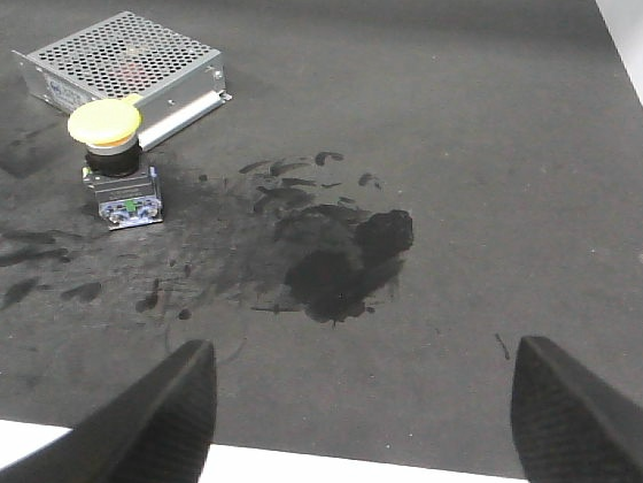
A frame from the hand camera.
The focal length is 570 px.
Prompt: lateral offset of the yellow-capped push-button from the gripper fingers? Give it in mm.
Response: left: 145 mm

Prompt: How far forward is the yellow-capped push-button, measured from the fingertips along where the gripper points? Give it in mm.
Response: 225 mm

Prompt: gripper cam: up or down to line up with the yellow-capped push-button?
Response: up

